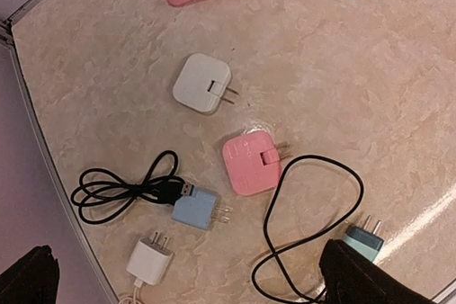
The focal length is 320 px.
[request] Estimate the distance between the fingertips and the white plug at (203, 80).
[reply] I'd put it at 292 mm.
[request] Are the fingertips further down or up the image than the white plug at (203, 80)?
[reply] In the image, the fingertips appear further down.
